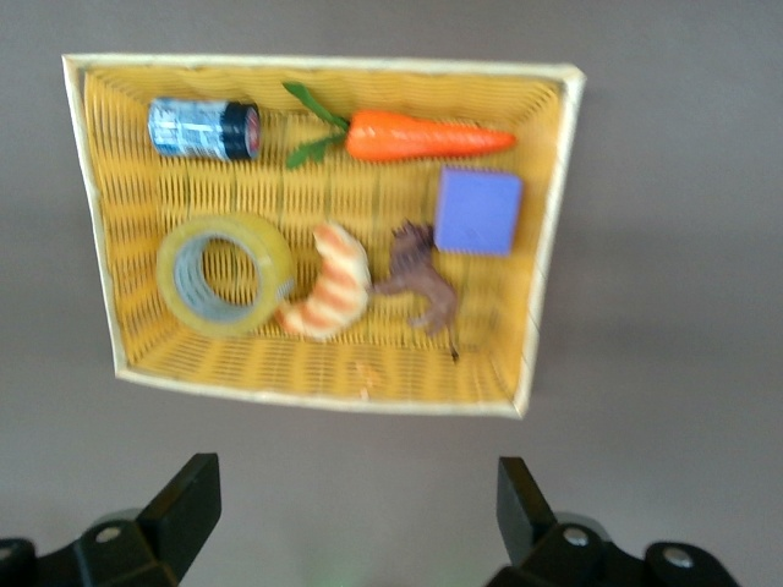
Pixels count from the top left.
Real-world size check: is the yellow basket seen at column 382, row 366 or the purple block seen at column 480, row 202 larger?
yellow basket
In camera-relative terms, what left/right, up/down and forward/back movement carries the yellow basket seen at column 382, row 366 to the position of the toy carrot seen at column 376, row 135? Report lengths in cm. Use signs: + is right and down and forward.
-0.3, -20.1, -7.9
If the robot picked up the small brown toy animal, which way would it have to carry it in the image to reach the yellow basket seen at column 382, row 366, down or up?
down
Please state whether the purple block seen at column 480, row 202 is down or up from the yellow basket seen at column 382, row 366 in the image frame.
up
